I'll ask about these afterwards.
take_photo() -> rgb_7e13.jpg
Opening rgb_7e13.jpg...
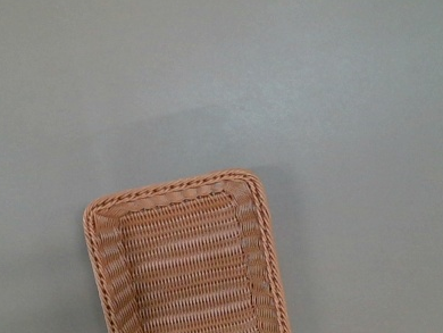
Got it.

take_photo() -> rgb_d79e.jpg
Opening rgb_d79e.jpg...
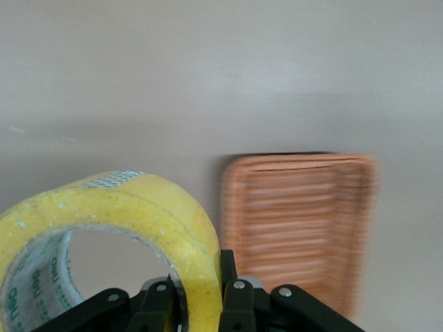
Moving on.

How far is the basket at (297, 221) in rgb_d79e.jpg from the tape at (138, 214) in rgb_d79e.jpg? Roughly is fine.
Roughly 43 centimetres
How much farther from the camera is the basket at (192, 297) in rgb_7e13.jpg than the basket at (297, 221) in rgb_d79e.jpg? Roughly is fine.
15 centimetres
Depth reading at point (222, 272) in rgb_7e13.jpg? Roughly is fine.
Roughly 64 centimetres
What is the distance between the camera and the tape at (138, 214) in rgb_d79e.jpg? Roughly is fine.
Roughly 10 centimetres
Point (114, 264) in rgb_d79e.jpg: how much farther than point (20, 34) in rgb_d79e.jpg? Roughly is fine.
Roughly 9 centimetres
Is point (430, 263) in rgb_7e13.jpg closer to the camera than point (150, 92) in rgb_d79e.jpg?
No
